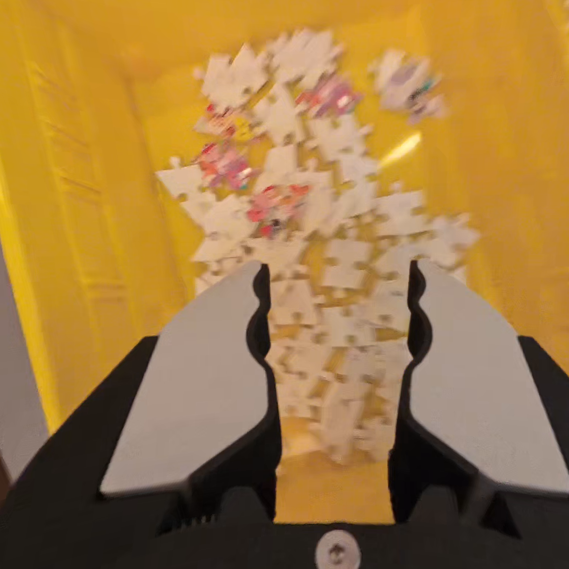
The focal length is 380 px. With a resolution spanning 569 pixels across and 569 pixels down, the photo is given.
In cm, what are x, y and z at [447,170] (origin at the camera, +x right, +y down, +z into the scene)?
(10.1, -6.9, 21.8)

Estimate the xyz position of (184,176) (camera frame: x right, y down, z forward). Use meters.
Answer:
(-0.056, -0.065, 0.243)

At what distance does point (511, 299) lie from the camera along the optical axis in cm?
19.3

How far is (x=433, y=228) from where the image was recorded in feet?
0.708

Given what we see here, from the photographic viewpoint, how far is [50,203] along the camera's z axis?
0.170m

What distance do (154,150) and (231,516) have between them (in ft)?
0.774

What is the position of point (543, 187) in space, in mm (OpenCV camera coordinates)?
(112, -42, 147)

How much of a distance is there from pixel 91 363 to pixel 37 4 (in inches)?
6.47

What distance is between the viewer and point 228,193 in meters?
0.241

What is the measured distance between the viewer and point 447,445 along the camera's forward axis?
0.062 metres

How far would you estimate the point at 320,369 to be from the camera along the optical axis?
22.4 centimetres

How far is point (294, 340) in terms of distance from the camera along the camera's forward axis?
22.8cm

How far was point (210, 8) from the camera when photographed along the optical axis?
0.698 ft

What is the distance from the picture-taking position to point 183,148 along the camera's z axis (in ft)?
0.813
